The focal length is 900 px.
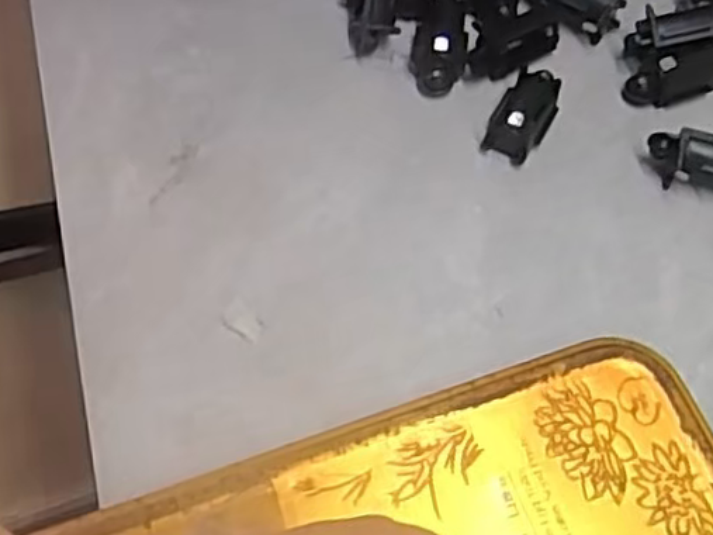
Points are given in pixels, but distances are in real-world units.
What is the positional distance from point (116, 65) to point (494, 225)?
0.446 ft

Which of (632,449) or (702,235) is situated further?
(702,235)

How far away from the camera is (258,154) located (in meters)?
0.286

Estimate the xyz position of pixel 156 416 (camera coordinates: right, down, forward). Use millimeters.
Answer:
(-54, 40, 244)

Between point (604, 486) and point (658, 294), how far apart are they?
2.67 inches

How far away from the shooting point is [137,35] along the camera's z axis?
30.8 cm

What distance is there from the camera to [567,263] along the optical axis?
0.876ft

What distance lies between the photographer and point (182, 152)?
28.4cm

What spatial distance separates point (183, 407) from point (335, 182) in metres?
0.084

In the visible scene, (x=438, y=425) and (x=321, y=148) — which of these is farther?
(x=321, y=148)

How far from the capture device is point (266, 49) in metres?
0.307

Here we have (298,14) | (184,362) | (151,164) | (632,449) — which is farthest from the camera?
(298,14)

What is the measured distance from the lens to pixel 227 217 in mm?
272

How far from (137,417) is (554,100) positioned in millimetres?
161

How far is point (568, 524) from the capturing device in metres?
0.216

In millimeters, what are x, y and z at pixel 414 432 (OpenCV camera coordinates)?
(15, 42, 226)

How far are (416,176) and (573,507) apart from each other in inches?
4.48

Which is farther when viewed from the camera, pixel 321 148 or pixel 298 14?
pixel 298 14

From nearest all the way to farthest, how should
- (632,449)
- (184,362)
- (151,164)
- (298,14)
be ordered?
(632,449) < (184,362) < (151,164) < (298,14)

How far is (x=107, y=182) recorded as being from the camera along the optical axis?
0.277 meters

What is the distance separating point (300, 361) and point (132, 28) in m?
0.137

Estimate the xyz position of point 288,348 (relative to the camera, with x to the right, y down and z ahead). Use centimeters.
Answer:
(-1.9, 2.3, 25.3)

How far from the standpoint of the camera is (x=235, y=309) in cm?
25.8
